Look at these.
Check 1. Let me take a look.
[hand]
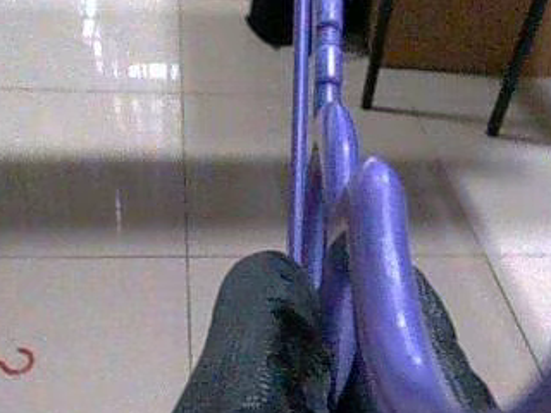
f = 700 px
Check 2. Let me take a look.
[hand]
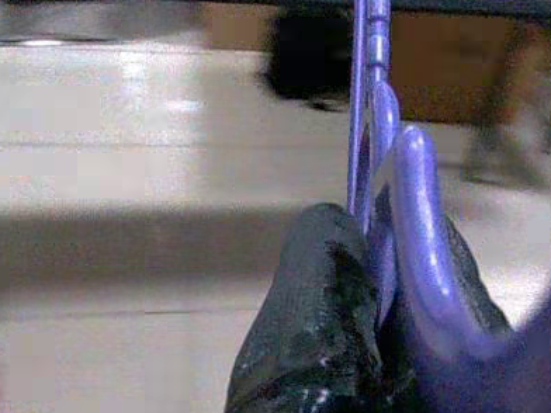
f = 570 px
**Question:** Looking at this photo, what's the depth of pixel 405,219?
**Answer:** Roughly 0.069 metres

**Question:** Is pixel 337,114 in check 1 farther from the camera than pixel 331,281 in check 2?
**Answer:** Yes

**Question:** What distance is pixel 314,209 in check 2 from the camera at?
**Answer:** Roughly 0.085 metres

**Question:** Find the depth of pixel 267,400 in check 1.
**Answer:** Roughly 0.062 metres

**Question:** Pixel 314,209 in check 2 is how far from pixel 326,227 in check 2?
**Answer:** Roughly 0.007 metres

